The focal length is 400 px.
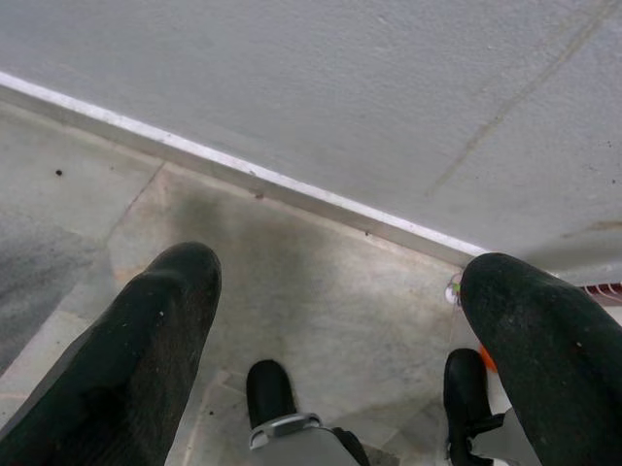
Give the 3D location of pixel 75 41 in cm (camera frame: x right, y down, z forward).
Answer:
(-26.8, -21.4, 44.1)

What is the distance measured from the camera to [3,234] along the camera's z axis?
2.194ft

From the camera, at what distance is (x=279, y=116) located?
1.462 ft

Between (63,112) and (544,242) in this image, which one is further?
(63,112)

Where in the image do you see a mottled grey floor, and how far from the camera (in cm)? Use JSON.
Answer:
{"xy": [321, 282], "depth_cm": 69.1}

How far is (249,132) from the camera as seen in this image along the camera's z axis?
512 millimetres

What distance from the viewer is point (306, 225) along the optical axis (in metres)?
0.705

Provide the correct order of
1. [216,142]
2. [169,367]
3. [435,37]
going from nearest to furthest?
1. [169,367]
2. [435,37]
3. [216,142]

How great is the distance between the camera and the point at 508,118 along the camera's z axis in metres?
0.316

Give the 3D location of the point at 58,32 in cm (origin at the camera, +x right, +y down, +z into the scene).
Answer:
(-28.4, -22.2, 43.8)

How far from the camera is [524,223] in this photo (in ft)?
1.596

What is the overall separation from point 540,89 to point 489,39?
0.190ft

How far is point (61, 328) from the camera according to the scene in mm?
646

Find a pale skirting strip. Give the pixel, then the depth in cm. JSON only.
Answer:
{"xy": [244, 174], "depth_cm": 64.1}

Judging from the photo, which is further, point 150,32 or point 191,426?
point 191,426

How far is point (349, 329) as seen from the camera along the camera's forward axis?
681 millimetres

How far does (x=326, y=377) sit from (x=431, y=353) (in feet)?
0.610

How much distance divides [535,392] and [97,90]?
2.096 feet

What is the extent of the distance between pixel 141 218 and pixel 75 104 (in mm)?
207
